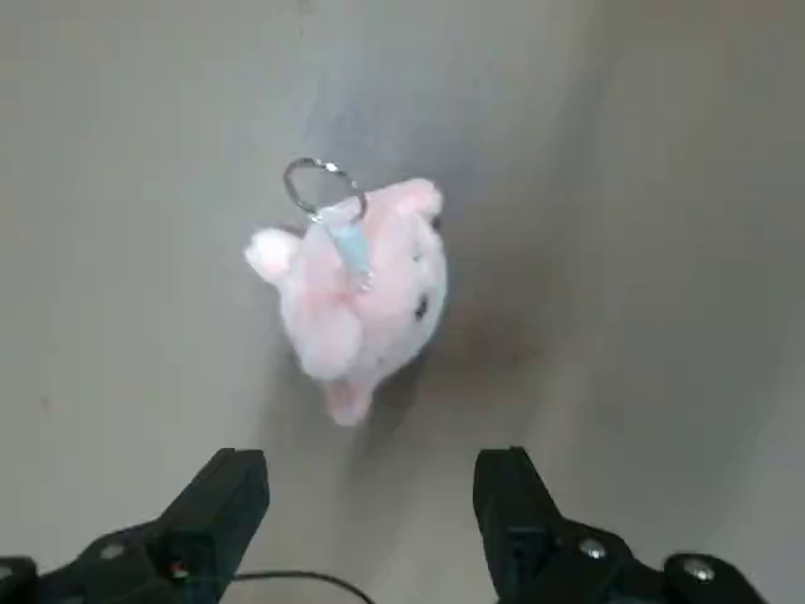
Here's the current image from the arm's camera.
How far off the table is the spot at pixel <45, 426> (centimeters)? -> ~0.0 cm
